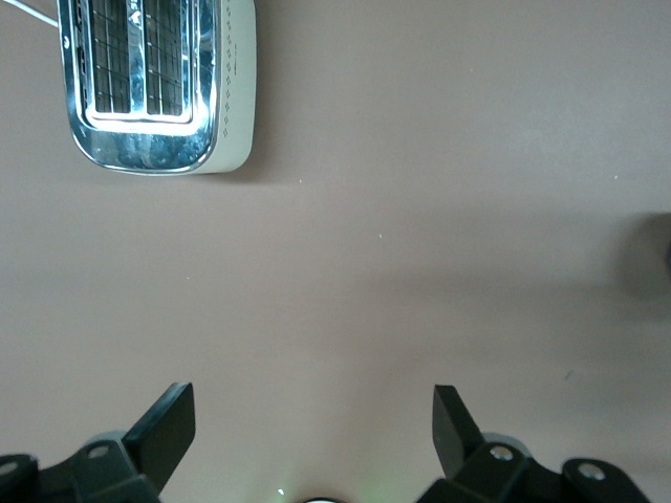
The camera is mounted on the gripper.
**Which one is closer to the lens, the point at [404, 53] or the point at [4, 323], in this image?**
The point at [404, 53].

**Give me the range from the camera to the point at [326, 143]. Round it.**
57 cm.

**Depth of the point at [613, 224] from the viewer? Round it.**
58 cm.

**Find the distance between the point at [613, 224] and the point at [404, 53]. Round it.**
39 cm.

